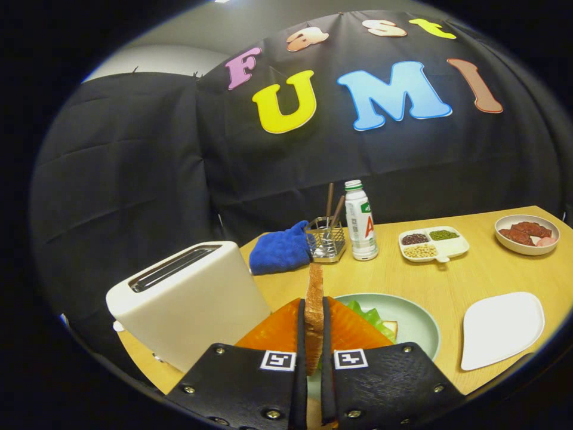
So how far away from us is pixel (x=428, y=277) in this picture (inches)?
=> 10.7
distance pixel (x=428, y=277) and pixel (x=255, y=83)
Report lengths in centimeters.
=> 107.3
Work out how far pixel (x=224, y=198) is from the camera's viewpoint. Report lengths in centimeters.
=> 101.0
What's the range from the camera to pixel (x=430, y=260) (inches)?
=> 12.3
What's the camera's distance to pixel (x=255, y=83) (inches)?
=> 28.9
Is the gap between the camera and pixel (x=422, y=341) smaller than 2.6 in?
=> nope
